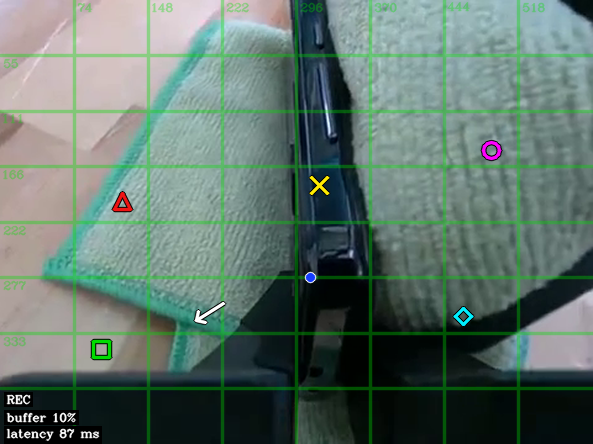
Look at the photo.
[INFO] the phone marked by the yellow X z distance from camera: 7 centimetres.
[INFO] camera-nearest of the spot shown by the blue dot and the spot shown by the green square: The spot shown by the blue dot.
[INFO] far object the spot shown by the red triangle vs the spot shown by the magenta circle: The spot shown by the red triangle.
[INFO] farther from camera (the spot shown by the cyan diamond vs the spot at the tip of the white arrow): The spot at the tip of the white arrow.
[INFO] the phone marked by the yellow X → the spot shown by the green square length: 9 centimetres.
